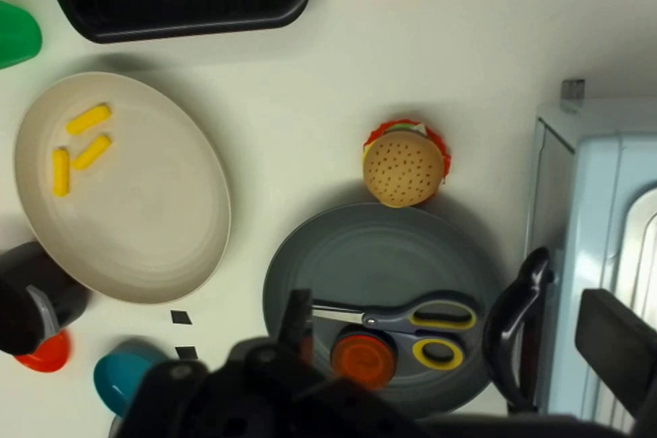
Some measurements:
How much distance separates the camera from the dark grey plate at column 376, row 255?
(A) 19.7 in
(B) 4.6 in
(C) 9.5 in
A
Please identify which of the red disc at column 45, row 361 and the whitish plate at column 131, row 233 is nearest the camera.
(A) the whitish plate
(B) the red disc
A
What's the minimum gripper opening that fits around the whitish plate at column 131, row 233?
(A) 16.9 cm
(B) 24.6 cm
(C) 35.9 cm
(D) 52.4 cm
B
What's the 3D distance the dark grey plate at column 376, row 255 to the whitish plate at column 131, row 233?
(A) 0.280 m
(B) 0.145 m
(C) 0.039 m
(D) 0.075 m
A
